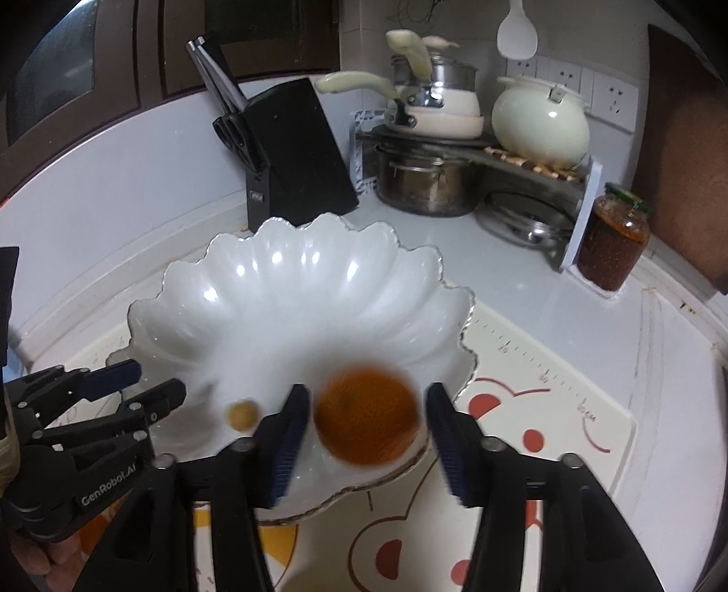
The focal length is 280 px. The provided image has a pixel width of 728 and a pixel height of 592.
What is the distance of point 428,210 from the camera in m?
0.450

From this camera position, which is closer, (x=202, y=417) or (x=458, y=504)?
(x=458, y=504)

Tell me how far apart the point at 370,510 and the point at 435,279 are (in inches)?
7.11

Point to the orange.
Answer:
(366,415)

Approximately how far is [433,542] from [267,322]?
23.6 cm

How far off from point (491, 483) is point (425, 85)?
467 mm

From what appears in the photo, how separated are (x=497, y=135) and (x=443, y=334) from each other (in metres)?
0.349

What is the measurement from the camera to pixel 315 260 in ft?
0.962

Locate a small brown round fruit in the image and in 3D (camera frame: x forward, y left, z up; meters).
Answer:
(242,415), at (0.188, 0.093, -0.090)

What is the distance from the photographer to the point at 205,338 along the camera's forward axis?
0.802 ft

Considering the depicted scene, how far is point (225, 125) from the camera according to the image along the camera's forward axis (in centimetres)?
28.4

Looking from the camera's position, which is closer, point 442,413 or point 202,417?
point 442,413

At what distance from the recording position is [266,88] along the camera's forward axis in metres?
0.358

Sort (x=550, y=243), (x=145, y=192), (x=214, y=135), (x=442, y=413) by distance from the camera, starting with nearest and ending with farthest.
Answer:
(x=442, y=413) → (x=145, y=192) → (x=214, y=135) → (x=550, y=243)

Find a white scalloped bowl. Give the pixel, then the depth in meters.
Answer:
(280,293), 0.290 meters

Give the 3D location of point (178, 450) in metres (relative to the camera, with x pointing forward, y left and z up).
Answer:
(0.147, 0.131, -0.105)

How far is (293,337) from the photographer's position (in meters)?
0.253

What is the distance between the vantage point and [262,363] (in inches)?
9.02

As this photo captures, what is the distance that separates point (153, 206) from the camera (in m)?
0.331

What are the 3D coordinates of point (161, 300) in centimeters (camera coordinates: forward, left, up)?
(22.3, 19.4, -0.1)
